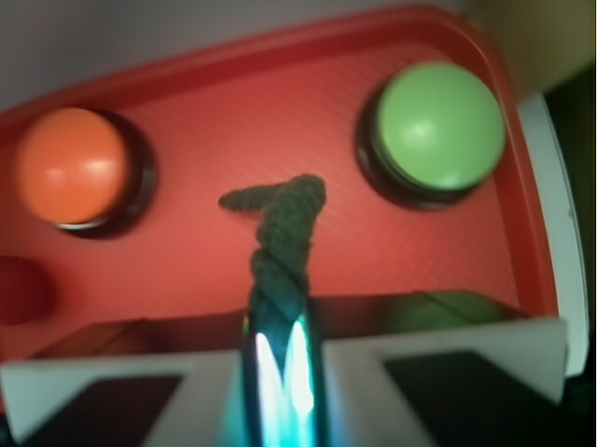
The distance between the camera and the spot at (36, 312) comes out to 0.200 m.
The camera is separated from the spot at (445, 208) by 0.205 m.
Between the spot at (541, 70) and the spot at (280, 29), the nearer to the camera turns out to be the spot at (541, 70).
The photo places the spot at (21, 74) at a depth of 0.214 m.
